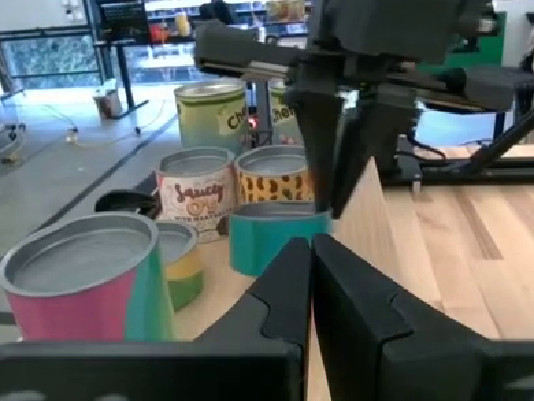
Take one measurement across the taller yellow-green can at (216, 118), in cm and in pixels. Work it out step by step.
Actual size ≈ 5.8 cm
Edges: (179, 121), (244, 116)
Apparent size = √((244 - 179)² + (121 - 116)²) = 65 px
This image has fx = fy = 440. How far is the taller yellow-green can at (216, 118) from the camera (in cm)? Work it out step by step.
Depth = focal length × actual size / apparent size = 440 × 5.8 / 65 = 39.3 cm
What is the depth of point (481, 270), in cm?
51.7
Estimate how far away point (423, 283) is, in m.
0.504
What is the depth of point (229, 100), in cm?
38.3
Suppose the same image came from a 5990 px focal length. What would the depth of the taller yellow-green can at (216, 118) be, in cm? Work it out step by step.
Depth = focal length × actual size / apparent size = 5990 × 5.8 / 65 = 534.5 cm
